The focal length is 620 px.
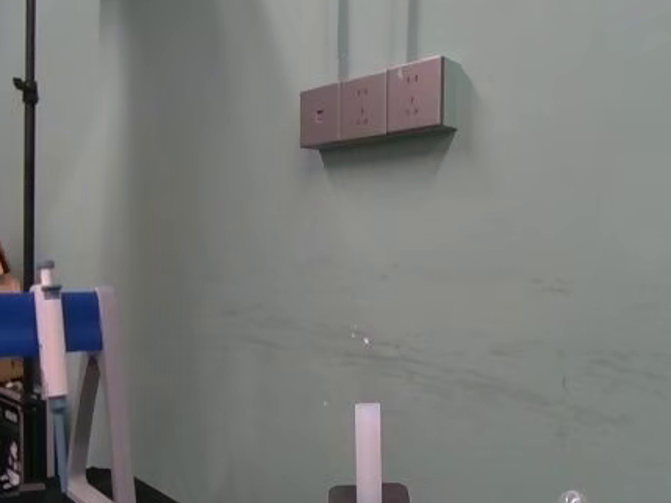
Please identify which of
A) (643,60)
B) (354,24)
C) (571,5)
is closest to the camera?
(643,60)

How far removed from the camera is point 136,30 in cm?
140.9

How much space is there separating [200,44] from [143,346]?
0.668 m

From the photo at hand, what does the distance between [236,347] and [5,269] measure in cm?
100.9

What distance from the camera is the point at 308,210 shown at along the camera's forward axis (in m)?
1.000

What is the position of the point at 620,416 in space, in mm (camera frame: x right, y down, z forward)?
(305, 177, 651)

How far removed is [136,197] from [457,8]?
2.896 feet

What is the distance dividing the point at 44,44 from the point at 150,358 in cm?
104.0

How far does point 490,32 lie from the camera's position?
770 mm

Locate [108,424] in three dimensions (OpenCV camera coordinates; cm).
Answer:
(-25.8, 19.7, 68.8)

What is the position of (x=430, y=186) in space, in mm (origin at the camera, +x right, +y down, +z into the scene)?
(127, -86, 830)

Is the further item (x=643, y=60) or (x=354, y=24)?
(x=354, y=24)

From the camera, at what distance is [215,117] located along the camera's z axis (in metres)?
1.191

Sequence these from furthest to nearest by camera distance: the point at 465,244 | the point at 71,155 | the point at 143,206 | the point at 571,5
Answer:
the point at 71,155 → the point at 143,206 → the point at 465,244 → the point at 571,5

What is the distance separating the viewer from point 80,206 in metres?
1.634

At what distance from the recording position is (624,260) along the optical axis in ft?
2.139

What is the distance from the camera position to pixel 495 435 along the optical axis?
0.755m

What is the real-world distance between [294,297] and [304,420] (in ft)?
0.673

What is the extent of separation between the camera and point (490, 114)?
2.521ft

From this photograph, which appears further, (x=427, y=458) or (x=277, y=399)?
(x=277, y=399)

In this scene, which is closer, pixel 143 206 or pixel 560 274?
pixel 560 274

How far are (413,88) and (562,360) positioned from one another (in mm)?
387

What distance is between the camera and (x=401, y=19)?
86.9 centimetres
